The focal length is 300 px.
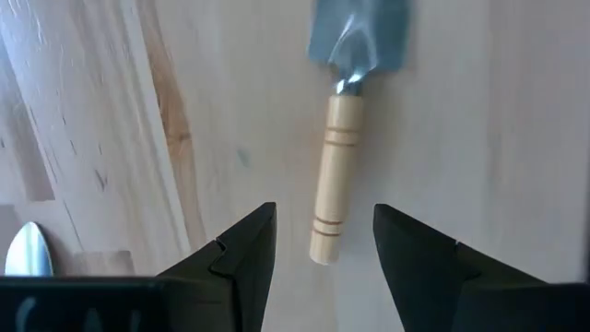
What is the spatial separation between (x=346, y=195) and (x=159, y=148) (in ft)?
0.374

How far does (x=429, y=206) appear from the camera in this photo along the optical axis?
0.167 meters

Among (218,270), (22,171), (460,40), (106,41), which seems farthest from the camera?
(22,171)

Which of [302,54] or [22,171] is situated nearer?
[302,54]

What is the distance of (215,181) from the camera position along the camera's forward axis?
17.9 cm

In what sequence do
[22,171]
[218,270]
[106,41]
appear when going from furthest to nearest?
[22,171], [106,41], [218,270]

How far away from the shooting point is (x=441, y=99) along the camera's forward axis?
0.153 meters

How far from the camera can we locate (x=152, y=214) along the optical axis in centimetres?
19.0

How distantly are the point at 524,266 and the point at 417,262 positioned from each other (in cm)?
14.1

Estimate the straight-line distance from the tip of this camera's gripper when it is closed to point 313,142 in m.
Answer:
0.066

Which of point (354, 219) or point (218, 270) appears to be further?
point (354, 219)

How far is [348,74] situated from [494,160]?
3.56 inches

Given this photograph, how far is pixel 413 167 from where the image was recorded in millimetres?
163

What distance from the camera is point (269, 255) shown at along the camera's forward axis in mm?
93

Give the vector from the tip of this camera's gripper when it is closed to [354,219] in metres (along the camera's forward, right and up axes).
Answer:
(0.064, 0.023, -0.010)

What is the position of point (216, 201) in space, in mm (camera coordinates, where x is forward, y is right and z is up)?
(182, -49, -20)

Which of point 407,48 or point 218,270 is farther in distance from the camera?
point 407,48

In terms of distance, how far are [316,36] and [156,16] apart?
0.290 ft

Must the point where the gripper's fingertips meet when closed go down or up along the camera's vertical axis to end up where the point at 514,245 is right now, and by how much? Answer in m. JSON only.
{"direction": "down", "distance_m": 0.025}

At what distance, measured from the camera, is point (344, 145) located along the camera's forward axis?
0.505ft

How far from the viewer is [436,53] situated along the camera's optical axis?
0.487ft

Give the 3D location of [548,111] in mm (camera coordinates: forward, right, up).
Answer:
(148, 127, 29)

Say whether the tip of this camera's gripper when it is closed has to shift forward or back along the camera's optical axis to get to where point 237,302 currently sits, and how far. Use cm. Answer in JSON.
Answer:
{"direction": "back", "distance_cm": 4.6}

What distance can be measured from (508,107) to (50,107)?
0.261 meters

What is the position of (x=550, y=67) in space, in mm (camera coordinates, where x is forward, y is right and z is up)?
(144, 124, 49)

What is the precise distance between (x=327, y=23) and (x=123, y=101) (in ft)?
0.411

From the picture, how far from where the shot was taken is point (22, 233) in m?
0.204
